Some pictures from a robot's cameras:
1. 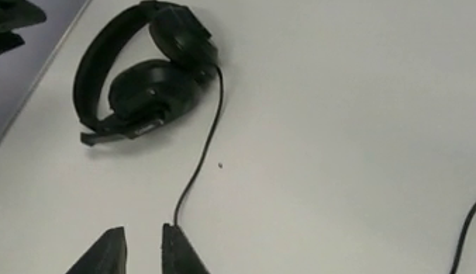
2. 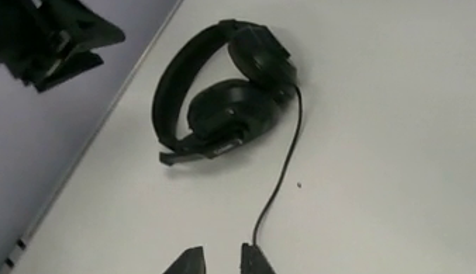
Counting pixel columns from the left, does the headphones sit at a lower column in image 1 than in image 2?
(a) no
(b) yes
(b) yes
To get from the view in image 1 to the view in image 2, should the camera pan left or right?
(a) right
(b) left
(b) left
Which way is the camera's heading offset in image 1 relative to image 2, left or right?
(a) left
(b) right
(b) right
